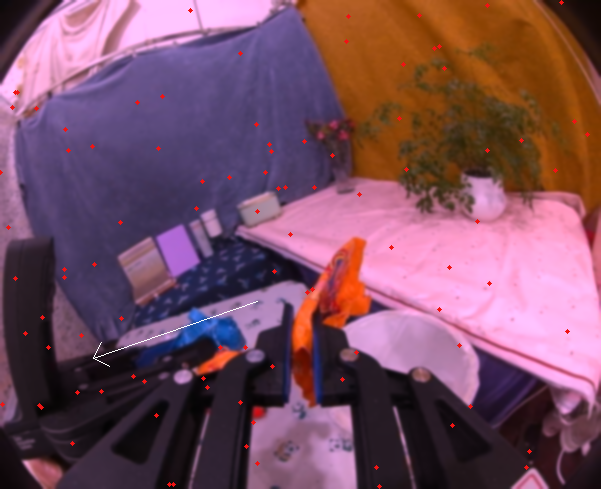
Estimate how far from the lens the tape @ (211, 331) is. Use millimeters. Looks like 161 mm.
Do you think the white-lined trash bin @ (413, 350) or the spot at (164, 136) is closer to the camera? The white-lined trash bin @ (413, 350) is closest.
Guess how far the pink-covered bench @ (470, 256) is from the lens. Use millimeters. It's about 433 mm away.
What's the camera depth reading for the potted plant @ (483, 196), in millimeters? 482 mm.
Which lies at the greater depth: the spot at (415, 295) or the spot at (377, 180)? I'd go with the spot at (377, 180).
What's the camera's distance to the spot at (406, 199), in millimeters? 846 mm.
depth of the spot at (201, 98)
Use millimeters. 877 mm from the camera.
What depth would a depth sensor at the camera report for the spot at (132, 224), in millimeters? Estimated at 889 mm.
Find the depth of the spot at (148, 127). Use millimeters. I'd say 788 mm.
